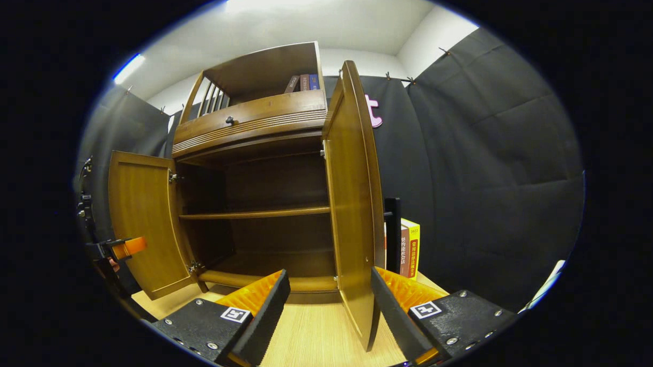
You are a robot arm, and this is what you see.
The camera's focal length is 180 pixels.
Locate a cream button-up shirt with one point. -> I can't spot any cream button-up shirt.
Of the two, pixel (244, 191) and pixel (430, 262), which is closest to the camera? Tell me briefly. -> Pixel (244, 191) is closer to the camera.
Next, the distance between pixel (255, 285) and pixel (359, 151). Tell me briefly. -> My estimate is 17.4 cm.
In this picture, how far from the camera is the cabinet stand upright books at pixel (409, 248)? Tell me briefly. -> Maybe 48.5 cm.
